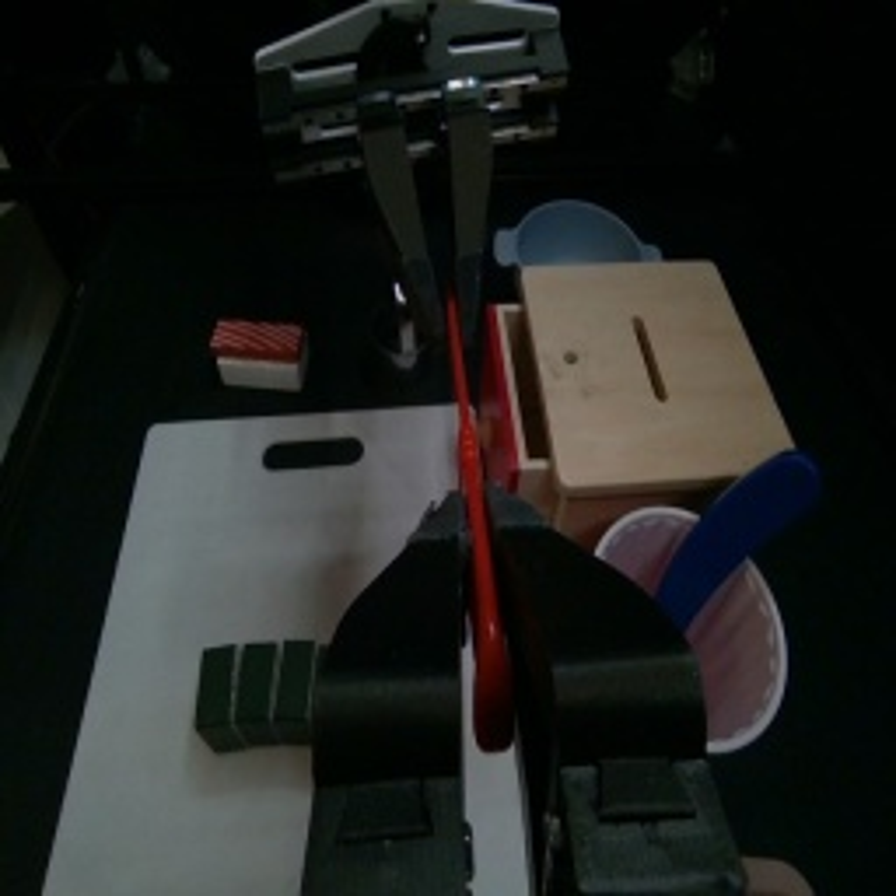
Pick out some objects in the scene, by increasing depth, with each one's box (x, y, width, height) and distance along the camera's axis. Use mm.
blue spatula: [654, 448, 168, 182]; 272 mm
white plastic cup: [595, 508, 193, 244]; 304 mm
green block: [192, 644, 53, 108]; 313 mm
green block: [273, 640, 45, 106]; 315 mm
green block: [234, 644, 42, 102]; 330 mm
wooden box: [480, 259, 314, 291]; 348 mm
white cutting board: [46, 406, 482, 490]; 403 mm
red and white block: [210, 318, 98, 74]; 455 mm
light blue bowl: [494, 200, 168, 66]; 524 mm

